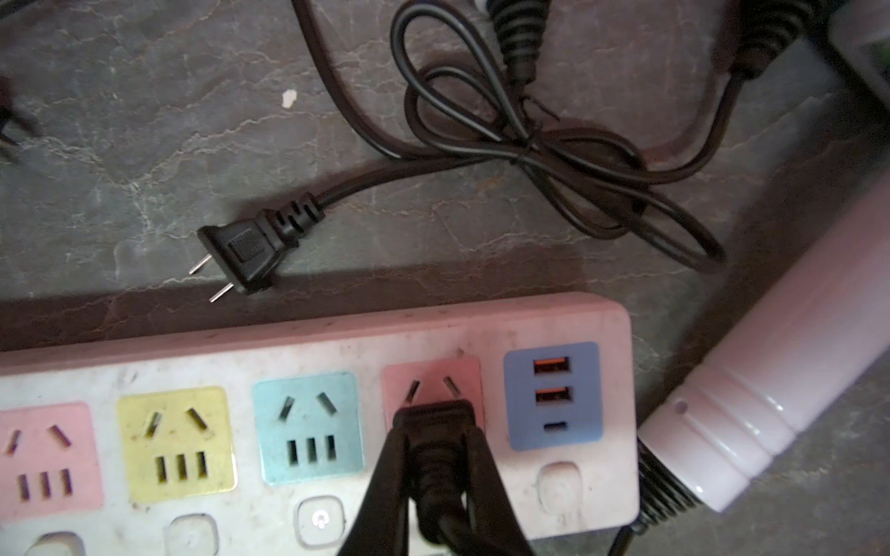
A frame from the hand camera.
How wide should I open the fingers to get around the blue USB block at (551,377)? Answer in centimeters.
3.4 centimeters

